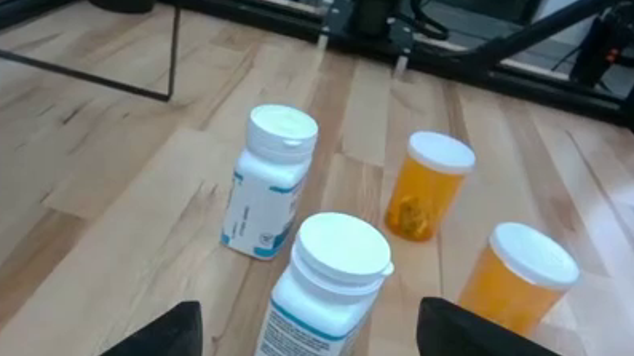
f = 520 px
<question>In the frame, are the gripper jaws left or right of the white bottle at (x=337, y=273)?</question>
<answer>left</answer>
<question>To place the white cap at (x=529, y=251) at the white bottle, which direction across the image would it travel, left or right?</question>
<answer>left</answer>
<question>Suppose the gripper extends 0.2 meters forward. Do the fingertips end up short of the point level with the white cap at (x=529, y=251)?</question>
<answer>no</answer>
